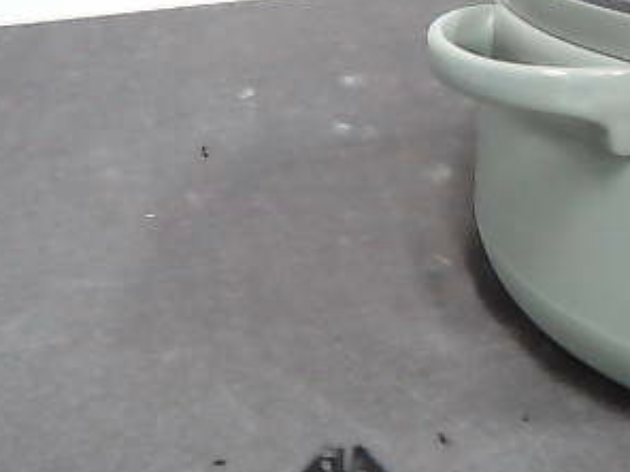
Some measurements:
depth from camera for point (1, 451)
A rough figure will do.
about 32 centimetres
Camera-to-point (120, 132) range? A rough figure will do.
about 56 centimetres
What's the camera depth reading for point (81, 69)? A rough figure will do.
about 67 centimetres
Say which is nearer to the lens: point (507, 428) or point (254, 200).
point (507, 428)
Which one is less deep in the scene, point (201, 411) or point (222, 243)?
point (201, 411)
